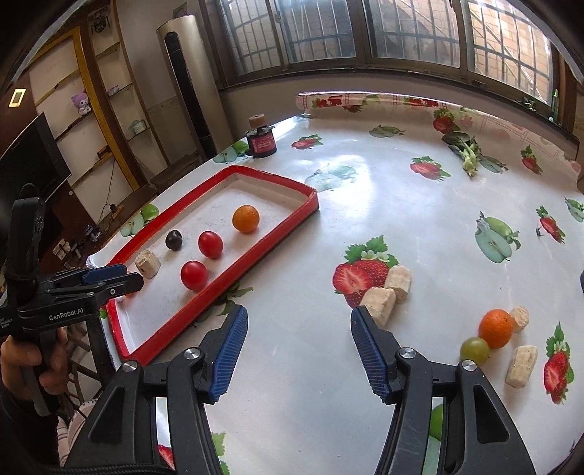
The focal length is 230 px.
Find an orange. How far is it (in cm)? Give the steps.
Position in the image: (246, 216)
Edges: (236, 228), (256, 209)
Size in the image = sqrt((256 - 236)**2 + (228 - 209)**2) = 28 px
True size ~ 3.4 cm
Depth = focal length * true size / size in the image = 230 * 3.4 / 28 = 27.9 cm
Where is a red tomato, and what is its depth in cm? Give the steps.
Position in the image: (210, 241)
Edges: (206, 256), (214, 232)
Size in the image = sqrt((214 - 206)**2 + (256 - 232)**2) = 25 px
True size ~ 2.9 cm
Depth = focal length * true size / size in the image = 230 * 2.9 / 25 = 26.7 cm
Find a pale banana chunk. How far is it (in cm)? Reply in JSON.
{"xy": [398, 279], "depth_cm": 18.0}
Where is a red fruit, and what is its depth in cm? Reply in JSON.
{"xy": [349, 279], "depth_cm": 21.6}
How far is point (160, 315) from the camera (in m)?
0.220
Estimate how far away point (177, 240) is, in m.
0.283
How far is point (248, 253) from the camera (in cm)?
22.2
